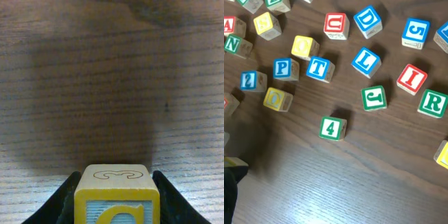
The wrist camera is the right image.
In the end effector frame, the vertical misalignment between the approach axis and the yellow round-letter block located at (304, 46) is 0.1 in up.
To be in line with the yellow round-letter block located at (304, 46), the fingertips should slide 2.3 in left.
Along the tool axis, the yellow round-letter block located at (304, 46) sits beyond the tool tip by 10.6 in.
